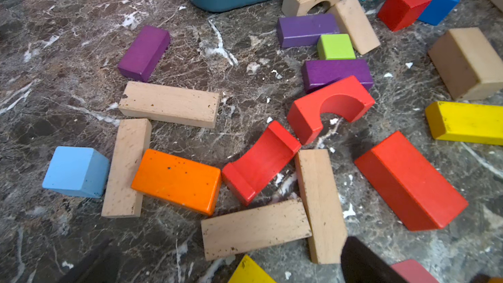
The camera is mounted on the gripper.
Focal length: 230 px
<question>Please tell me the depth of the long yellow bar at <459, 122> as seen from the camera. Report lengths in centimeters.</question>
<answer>Around 19.2 centimeters.</answer>
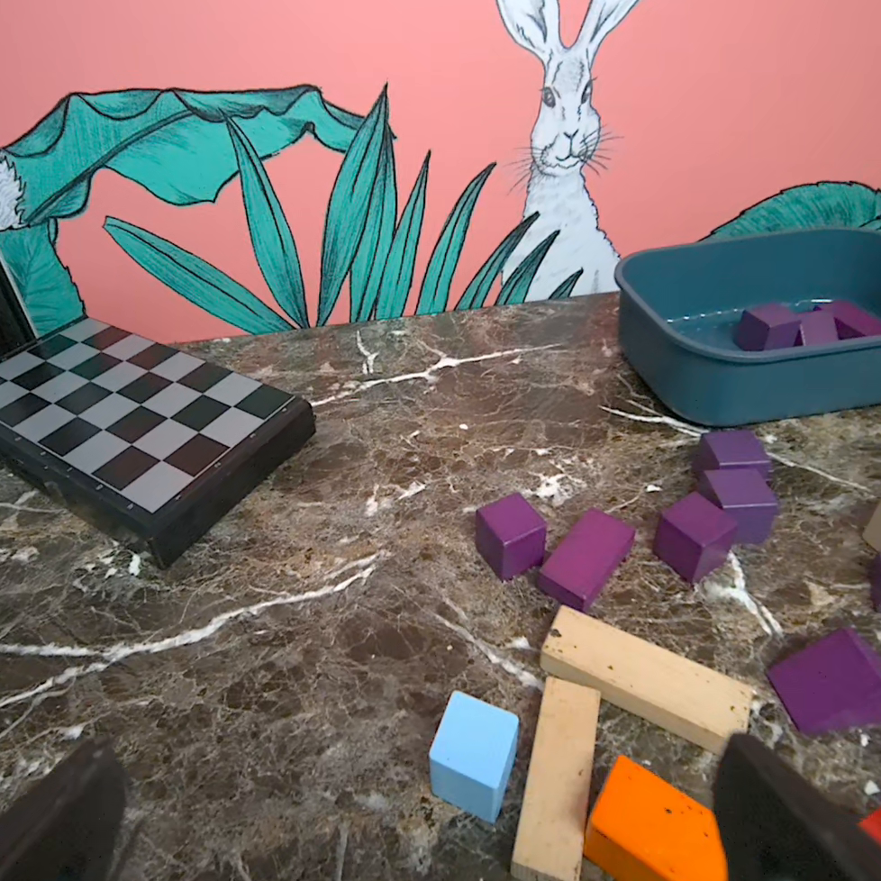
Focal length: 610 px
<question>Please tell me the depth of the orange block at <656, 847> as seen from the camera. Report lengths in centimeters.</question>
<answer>Around 21.2 centimeters.</answer>
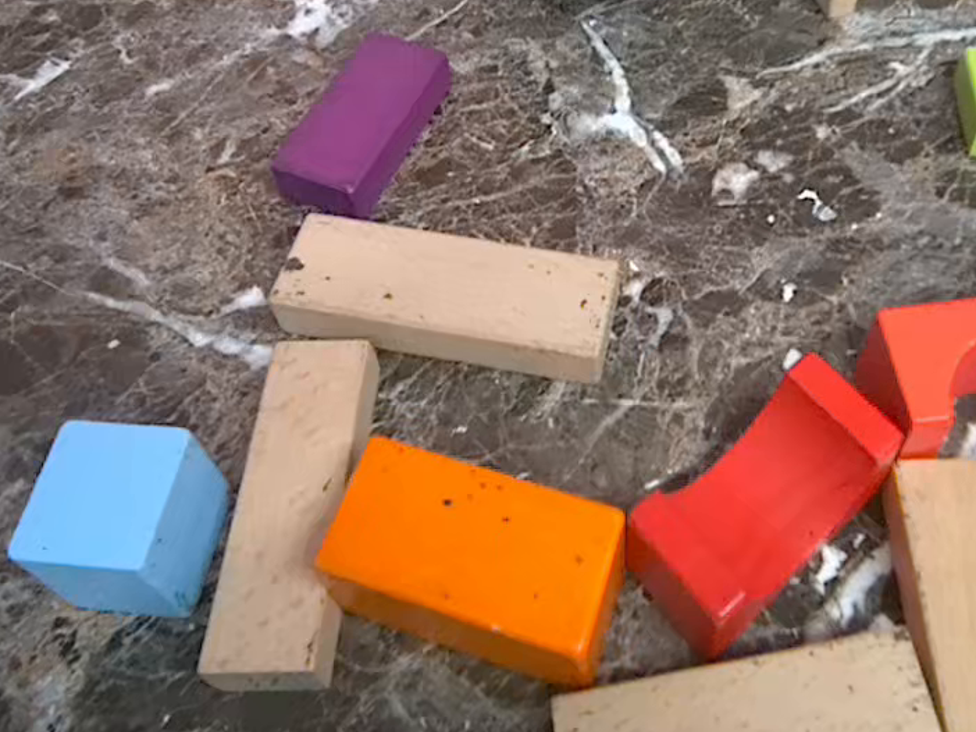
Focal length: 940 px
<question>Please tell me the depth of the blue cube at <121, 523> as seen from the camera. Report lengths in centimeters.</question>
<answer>Around 19.4 centimeters.</answer>
